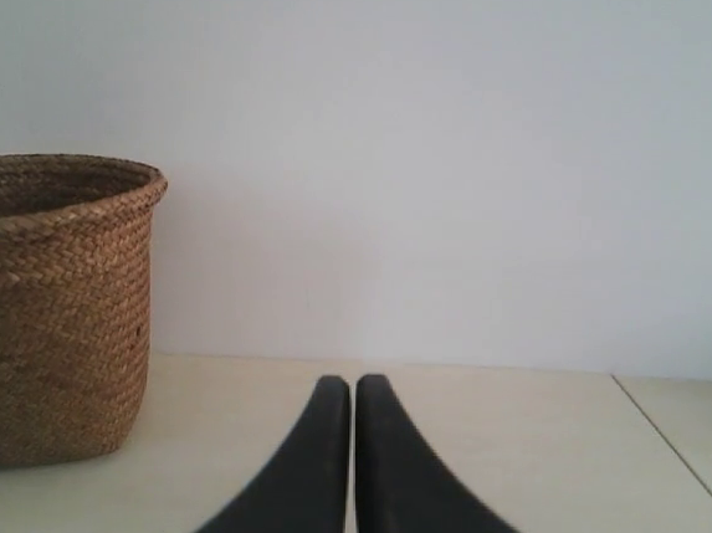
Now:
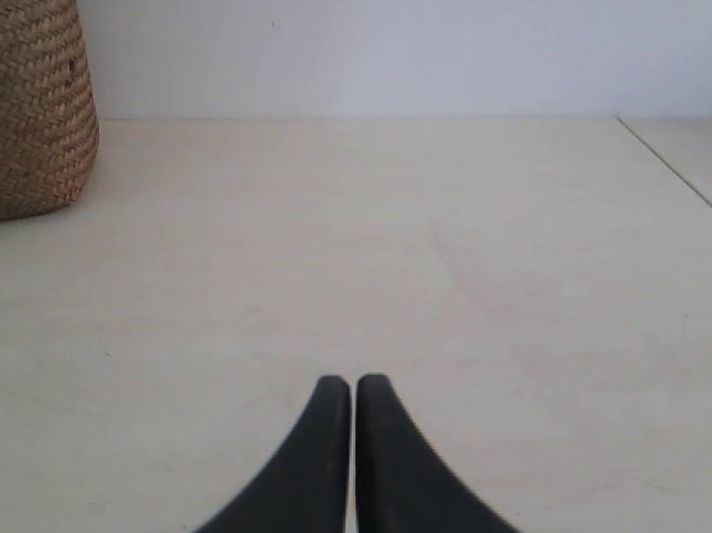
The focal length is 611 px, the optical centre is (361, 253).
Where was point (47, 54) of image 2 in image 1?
[121, 326]
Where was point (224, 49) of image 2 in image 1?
[264, 302]
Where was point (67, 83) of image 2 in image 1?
[132, 347]
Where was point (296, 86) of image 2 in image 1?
[323, 333]
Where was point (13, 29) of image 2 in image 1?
[99, 311]
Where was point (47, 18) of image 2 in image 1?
[127, 298]
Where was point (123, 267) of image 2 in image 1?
[156, 525]
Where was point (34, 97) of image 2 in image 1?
[104, 363]
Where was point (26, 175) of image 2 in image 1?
[84, 428]
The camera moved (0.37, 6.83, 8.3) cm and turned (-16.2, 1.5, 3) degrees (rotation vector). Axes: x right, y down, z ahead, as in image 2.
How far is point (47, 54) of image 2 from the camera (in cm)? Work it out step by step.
Match in image 1: (121, 326)
Lens distortion: small
Corrected for the turn = (121, 326) rotated by (16.2, -1.5, -3) degrees = (101, 165)
Disparity in y = 165 - 54 = 111 px
Pixels from centre = 165 - 253 = -88 px
Depth = (focal length · move down - pixels from centre · move ahead) / disparity = (611 · 6.83 - (-88) · 8.3) / 111 = (4173.13 - (-730.4)) / 111 = 4903.53 / 111 = 44.2 cm
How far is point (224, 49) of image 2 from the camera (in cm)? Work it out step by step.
Match in image 1: (264, 302)
Lens distortion: small
Corrected for the turn = (264, 302) rotated by (16.2, -1.5, -3) degrees = (244, 133)
Disparity in y = 133 - 49 = 84 px
Pixels from centre = 133 - 253 = -120 px
Depth = (focal length · move down - pixels from centre · move ahead) / disparity = (611 · 6.83 - (-120) · 8.3) / 84 = (4173.13 - (-996)) / 84 = 5169.13 / 84 = 61.5 cm
